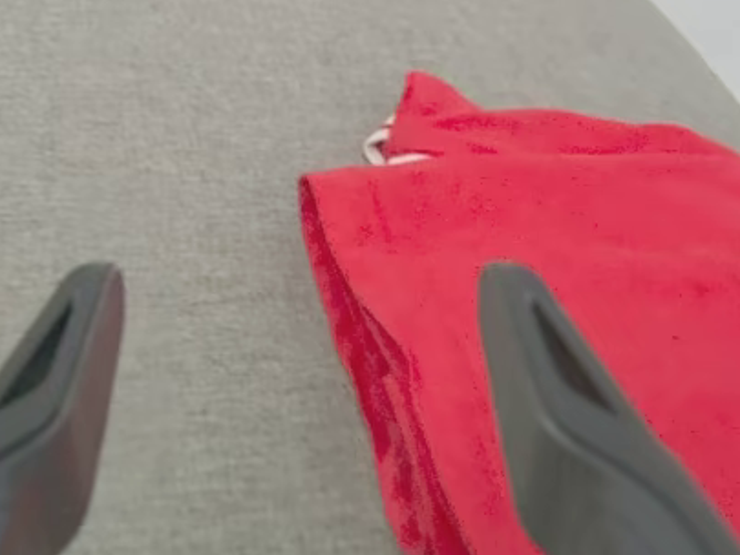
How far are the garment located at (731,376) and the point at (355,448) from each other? Approx. 8.7 centimetres
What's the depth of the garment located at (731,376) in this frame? Approx. 21.0 centimetres
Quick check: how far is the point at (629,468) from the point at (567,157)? Approx. 18.4 centimetres
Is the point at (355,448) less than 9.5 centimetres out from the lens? No
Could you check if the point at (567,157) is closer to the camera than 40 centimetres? Yes
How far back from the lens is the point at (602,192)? Approx. 24.7 centimetres
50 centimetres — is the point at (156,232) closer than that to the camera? Yes
